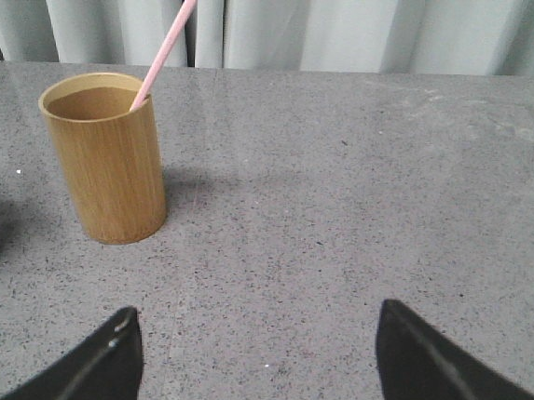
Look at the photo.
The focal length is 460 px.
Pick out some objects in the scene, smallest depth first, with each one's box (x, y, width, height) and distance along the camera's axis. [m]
1. pink straw: [130, 0, 67, 111], 0.327 m
2. brown wooden cup: [39, 73, 128, 171], 0.345 m

